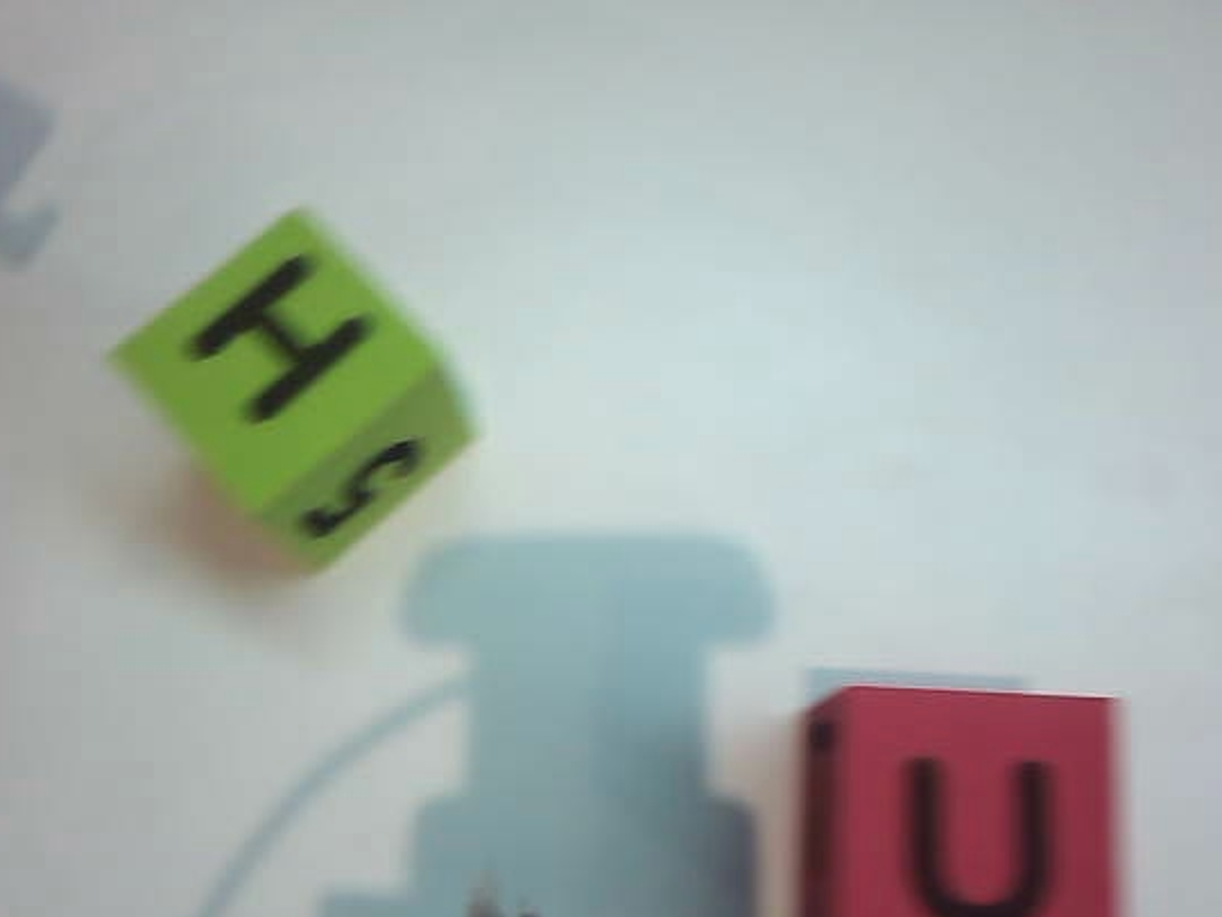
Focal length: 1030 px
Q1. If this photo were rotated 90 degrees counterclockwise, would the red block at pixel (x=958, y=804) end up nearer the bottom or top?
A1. Top.

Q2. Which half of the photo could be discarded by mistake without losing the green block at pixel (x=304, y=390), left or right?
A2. Right.

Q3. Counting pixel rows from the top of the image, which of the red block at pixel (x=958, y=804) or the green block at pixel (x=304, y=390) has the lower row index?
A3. The green block.

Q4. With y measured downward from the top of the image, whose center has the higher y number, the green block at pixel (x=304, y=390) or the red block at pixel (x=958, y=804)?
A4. The red block.

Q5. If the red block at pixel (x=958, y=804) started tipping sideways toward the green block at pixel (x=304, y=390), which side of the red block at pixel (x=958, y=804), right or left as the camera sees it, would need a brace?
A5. Left.

